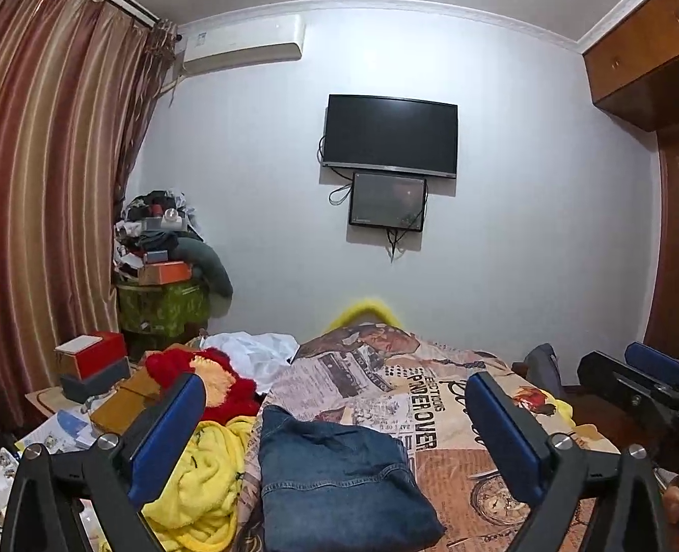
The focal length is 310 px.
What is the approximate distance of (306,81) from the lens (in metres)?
1.684

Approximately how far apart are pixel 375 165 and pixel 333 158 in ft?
0.774

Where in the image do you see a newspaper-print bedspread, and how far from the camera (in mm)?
(461, 473), 450 mm

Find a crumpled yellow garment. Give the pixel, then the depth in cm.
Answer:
(201, 493), 34.2 cm

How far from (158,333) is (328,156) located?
4.456 ft

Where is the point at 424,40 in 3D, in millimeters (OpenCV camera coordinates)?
(545, -1518, 1538)

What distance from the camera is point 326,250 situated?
1812mm

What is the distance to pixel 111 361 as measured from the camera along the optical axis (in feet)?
3.049

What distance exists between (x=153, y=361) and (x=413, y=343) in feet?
2.591

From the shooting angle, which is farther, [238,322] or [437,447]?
[238,322]

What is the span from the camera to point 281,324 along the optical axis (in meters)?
1.907

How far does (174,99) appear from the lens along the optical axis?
1.809 m

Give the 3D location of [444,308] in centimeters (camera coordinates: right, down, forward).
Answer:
(62.0, 18.8, 176.3)

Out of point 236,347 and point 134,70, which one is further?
point 134,70

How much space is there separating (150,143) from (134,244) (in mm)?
870

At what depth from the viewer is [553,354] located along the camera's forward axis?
5.178 feet

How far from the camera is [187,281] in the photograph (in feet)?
5.436

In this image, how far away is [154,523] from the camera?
282 mm
